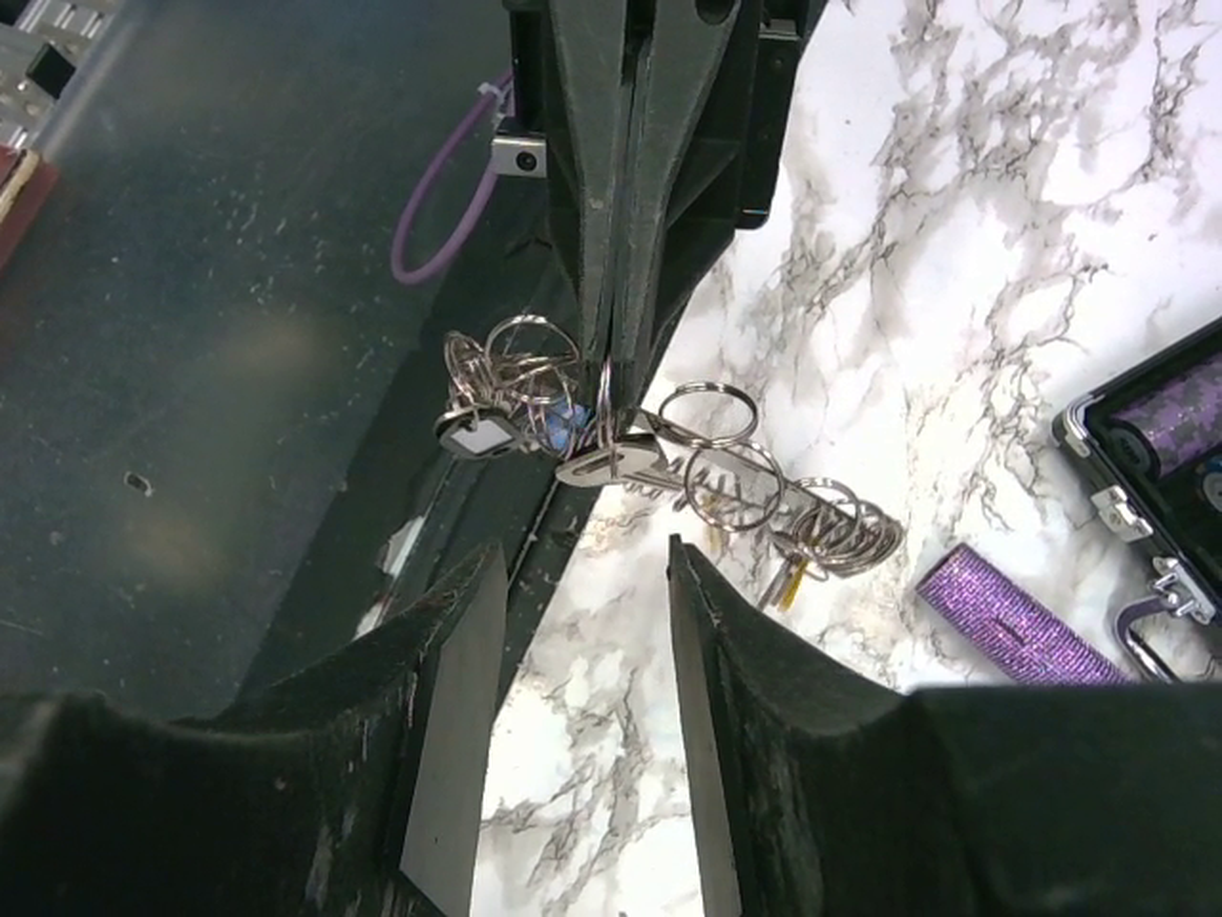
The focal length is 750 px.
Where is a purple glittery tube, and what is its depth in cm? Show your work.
Position in the image: (1007, 625)
Opposite edges: (997, 664), (1043, 608)
Size in the image = √((1043 - 997)² + (664 - 608)²) = 72 px
Real size ≈ 3.5 cm
Distance = focal length · real size / size in the image = 750 · 3.5 / 72 = 36.5 cm
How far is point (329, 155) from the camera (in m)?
0.54
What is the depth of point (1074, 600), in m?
0.39
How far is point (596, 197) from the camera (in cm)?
15.1
